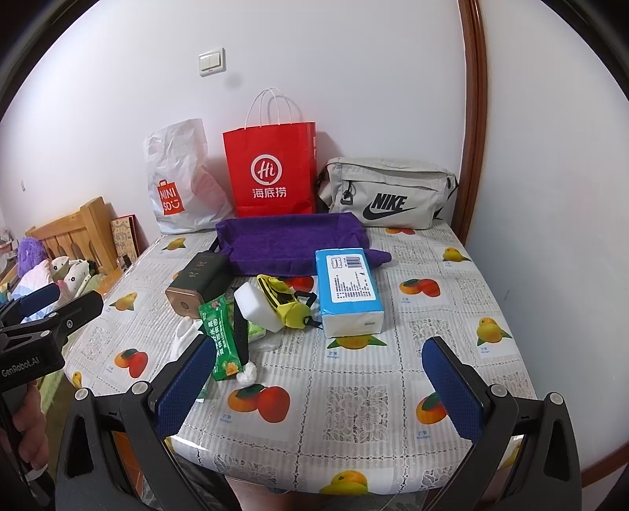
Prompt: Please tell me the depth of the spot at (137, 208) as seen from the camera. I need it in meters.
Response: 0.782 m

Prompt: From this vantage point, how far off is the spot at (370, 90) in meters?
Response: 0.548 m

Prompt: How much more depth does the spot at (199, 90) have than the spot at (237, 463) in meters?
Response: 0.340 m

